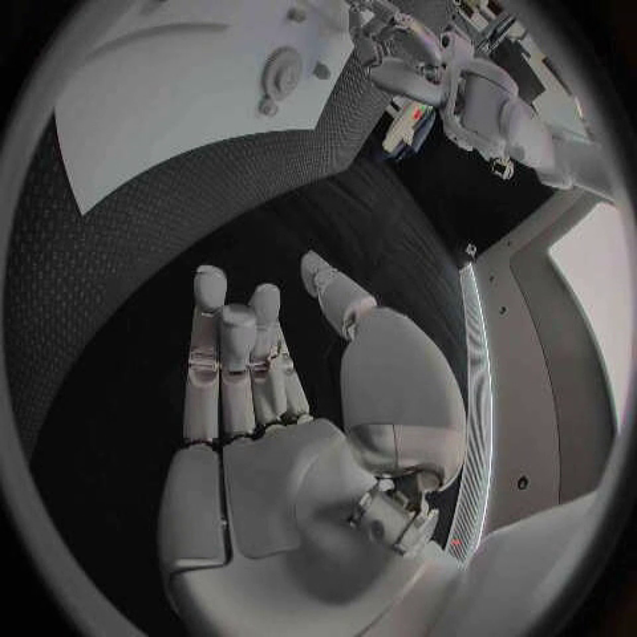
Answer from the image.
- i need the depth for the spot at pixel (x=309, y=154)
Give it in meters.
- Its depth is about 0.366 m.
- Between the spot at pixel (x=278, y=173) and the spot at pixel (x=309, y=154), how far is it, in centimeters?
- 10.5 cm or so.
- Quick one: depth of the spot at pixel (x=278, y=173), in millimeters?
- Roughly 329 mm from the viewpoint.
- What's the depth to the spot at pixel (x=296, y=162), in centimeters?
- It's roughly 35.2 cm from the lens.
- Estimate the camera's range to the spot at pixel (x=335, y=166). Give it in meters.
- Looks like 0.543 m.
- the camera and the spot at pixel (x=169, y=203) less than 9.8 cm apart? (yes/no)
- No
